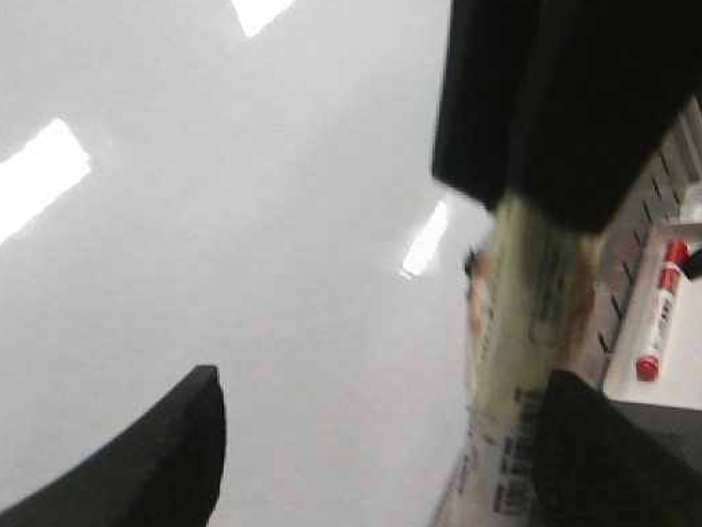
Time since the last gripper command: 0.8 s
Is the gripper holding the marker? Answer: No, the marker isn't in its grip.
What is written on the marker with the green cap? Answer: The marker's cap is red, not green; its writing is too blurry to read.
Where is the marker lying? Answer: The marker is lying on a white surface at the right side of the view.
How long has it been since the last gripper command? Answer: 0.8 seconds
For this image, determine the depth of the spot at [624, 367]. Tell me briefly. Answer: About 0.466 m from the camera.
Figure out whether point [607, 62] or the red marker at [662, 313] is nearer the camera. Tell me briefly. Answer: I'd say point [607, 62].
